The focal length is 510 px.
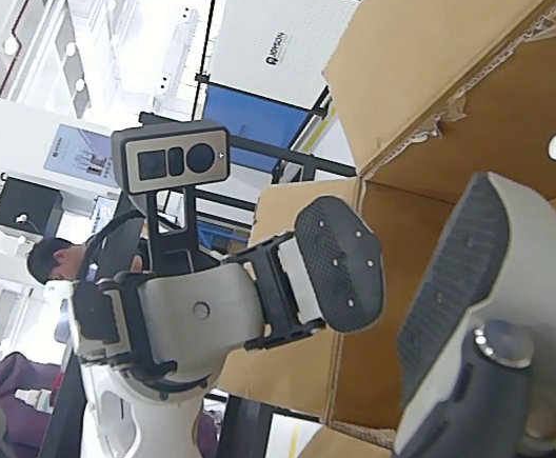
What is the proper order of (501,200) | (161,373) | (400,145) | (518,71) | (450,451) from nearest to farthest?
(450,451) < (501,200) < (161,373) < (518,71) < (400,145)

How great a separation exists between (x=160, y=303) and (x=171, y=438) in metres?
0.160

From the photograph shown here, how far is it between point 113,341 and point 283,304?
0.079 meters

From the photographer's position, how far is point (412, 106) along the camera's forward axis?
16.28 inches

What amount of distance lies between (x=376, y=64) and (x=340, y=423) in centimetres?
29.5

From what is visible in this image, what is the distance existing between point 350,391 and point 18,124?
345.7cm

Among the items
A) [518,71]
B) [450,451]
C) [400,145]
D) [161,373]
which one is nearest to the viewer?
[450,451]

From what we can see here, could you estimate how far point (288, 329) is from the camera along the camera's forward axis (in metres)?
0.245

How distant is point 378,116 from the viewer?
0.459 metres

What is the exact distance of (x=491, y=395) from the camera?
78 millimetres

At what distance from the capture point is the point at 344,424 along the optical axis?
41.6 centimetres

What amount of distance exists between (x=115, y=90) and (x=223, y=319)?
6307mm

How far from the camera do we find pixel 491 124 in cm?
38.5

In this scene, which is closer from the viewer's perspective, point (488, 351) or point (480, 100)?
point (488, 351)

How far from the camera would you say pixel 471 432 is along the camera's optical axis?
0.247 ft

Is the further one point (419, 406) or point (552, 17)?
point (552, 17)

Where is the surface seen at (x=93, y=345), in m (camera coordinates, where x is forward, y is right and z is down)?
(0.204, -0.075, 0.049)

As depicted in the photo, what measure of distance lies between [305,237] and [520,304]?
15.5cm

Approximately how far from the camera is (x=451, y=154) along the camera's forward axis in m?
0.435

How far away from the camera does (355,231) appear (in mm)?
225

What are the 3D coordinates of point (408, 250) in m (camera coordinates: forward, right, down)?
(0.495, 0.115, 0.025)

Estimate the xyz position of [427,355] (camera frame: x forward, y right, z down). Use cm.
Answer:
(9.3, 2.4, 2.2)

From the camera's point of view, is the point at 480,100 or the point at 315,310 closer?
the point at 315,310
